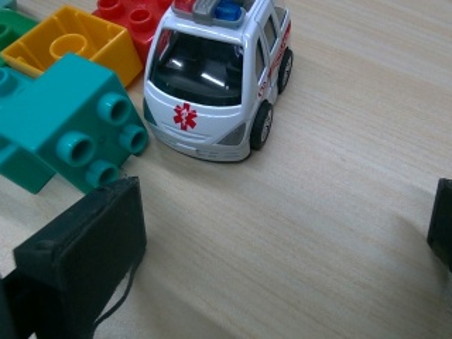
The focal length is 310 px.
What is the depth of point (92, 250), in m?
0.062
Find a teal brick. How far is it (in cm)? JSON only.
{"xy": [50, 119], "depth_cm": 8.3}
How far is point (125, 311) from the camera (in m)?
0.089
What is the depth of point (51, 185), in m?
0.109
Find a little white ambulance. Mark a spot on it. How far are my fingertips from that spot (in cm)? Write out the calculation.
Where the fingertips would meet: pixel (282, 187), depth ≈ 11.2 cm
Little white ambulance: pixel (216, 78), depth ≈ 9.4 cm
Ahead = object depth - fingertip depth = 9.4 - 11.2 = -1.8 cm
Right of the fingertips ≈ -2.1 cm
Down from the fingertips ≈ -3.5 cm
Total distance = sqrt(ahead^2 + right^2 + down^2) = sqrt((-1.8)^2 + (-2.1)^2 + (-3.5)^2) = 4.5 cm
